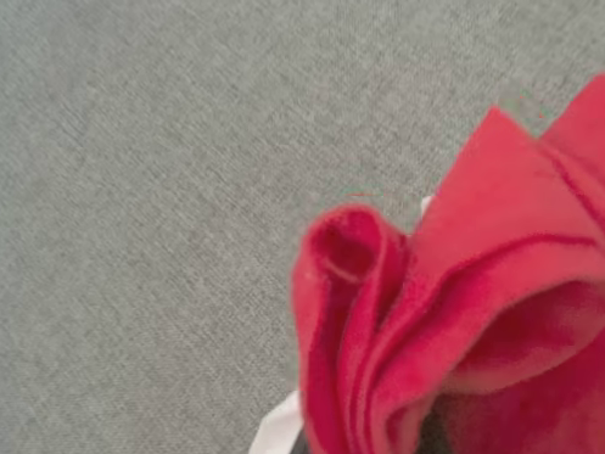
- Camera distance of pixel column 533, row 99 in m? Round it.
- 0.15m
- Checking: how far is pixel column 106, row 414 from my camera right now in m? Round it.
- 0.17m
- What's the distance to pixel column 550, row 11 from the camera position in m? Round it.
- 0.15m
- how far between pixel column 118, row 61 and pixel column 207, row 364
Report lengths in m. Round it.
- 0.11m
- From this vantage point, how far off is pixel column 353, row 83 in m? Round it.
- 0.17m
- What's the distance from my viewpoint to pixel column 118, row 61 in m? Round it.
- 0.21m
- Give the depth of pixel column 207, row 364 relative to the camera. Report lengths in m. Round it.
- 0.16m
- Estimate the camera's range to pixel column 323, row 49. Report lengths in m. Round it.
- 0.18m
